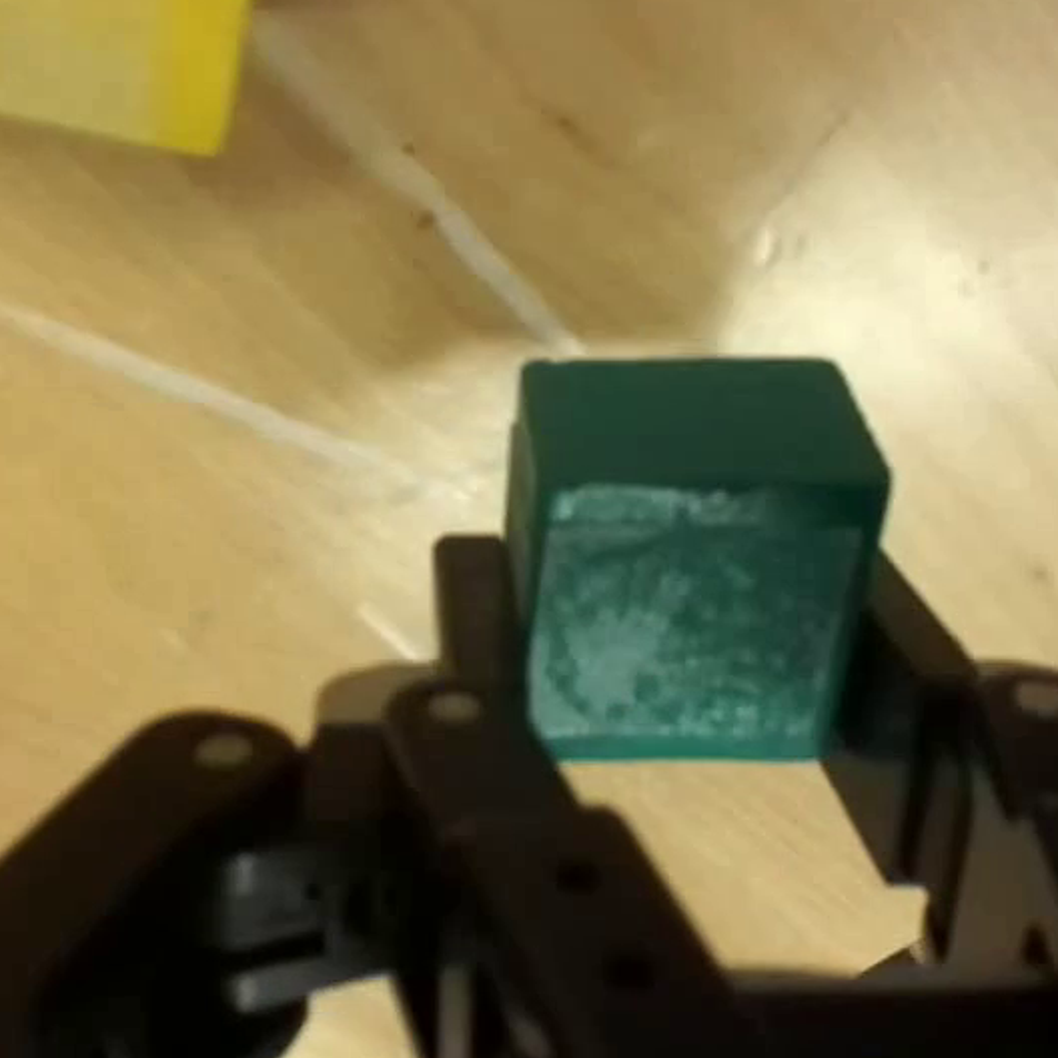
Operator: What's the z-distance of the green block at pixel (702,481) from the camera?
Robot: approximately 12.9 cm
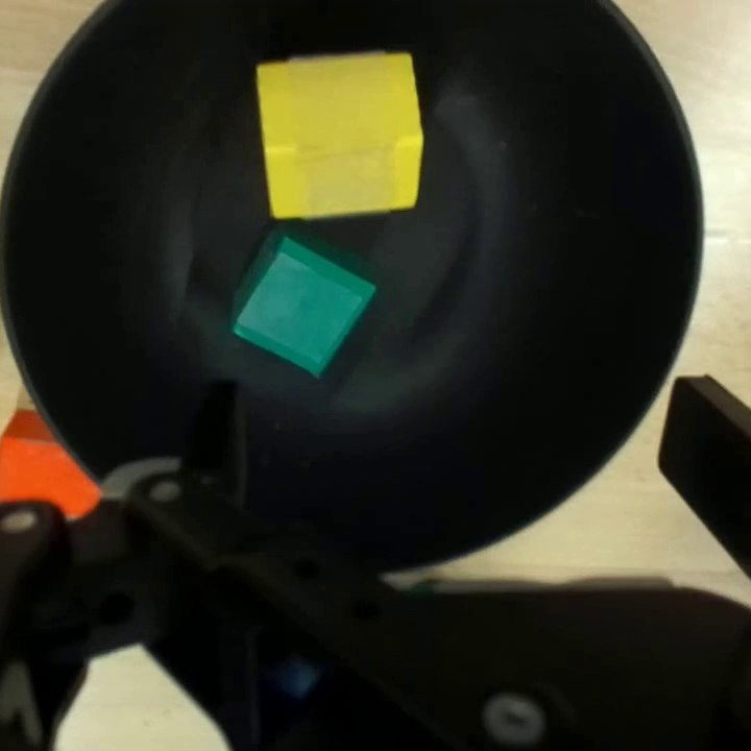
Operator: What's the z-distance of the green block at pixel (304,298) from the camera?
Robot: approximately 22.5 cm
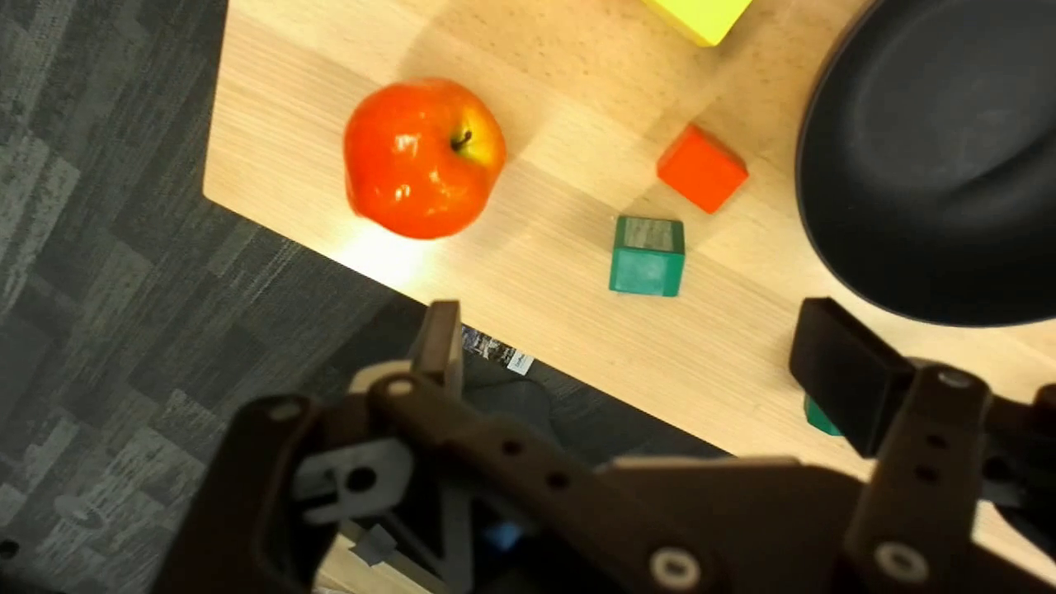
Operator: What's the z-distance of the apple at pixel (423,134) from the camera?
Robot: approximately 25.9 cm
